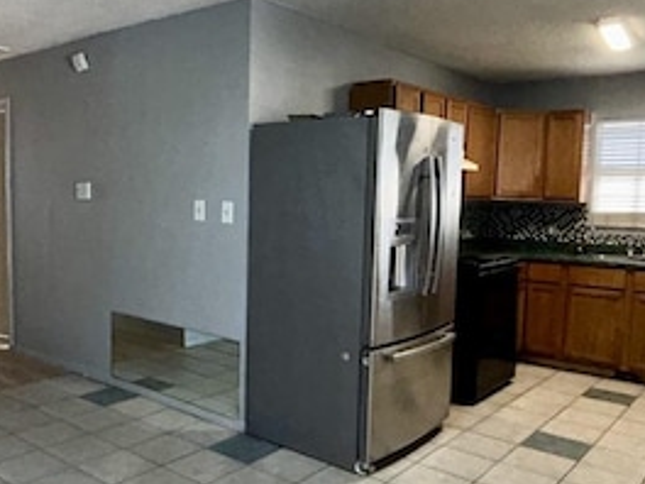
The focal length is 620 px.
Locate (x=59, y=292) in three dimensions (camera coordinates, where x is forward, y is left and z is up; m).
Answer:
(4.60, 2.06, -0.39)

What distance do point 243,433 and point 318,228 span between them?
4.23 ft

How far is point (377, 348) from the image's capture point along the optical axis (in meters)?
3.11

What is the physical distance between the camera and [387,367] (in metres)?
3.15

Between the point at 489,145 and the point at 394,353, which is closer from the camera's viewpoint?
the point at 394,353

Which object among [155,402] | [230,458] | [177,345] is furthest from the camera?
[177,345]

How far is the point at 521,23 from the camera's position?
12.9 ft

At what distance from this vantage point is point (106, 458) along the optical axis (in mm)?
3074

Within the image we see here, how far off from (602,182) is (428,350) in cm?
303

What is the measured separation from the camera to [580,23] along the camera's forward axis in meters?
3.91

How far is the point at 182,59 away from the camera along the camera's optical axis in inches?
145

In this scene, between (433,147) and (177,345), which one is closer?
(433,147)

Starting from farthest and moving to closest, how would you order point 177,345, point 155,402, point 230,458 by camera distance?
1. point 177,345
2. point 155,402
3. point 230,458

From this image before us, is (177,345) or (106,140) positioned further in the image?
(177,345)

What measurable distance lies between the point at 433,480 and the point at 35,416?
2.32m

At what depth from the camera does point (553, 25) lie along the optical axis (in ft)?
13.0

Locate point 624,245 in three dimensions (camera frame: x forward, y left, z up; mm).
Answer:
(5502, -2494, -33)

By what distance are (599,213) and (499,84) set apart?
4.97 feet

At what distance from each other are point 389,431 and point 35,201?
10.9 ft

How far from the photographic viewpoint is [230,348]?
4.72 metres

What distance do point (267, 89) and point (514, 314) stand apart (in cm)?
250

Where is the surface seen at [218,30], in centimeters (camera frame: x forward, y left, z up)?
(352, 62, 122)

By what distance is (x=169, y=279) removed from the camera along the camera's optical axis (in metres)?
3.88
